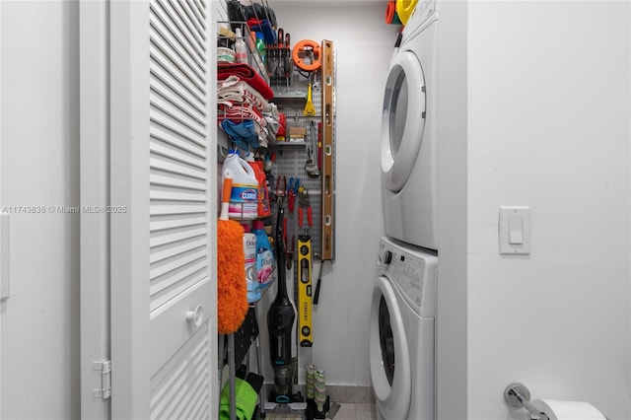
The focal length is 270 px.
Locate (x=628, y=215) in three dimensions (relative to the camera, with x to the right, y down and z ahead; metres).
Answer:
(0.81, 0.01, 0.71)

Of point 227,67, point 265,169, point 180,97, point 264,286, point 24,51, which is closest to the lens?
point 24,51

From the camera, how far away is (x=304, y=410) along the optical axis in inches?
63.1

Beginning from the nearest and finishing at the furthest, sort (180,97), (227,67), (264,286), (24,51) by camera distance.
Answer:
(24,51) → (180,97) → (227,67) → (264,286)

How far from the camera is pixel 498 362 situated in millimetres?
725

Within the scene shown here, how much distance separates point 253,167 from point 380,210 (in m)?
0.93

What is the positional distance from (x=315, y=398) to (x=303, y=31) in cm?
234

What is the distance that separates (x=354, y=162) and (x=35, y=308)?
5.32 ft

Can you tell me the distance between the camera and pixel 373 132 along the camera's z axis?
1809 mm

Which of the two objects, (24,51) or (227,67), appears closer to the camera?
(24,51)

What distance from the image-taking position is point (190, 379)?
707 millimetres

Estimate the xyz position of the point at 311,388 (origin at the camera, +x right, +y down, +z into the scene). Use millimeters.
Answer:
(-27, 1090, 1663)

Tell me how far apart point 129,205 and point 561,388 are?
1.11 meters

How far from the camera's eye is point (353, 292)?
1813 millimetres

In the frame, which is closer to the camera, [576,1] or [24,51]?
[24,51]

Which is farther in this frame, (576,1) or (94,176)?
(576,1)

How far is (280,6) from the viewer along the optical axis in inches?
71.6

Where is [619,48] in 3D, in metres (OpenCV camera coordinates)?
(0.78, -0.41, 0.70)

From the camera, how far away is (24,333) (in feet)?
1.41

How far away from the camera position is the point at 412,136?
103cm

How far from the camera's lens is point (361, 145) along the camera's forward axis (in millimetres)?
1814

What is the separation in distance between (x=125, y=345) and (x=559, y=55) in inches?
46.0

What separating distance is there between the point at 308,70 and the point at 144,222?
1.52 metres
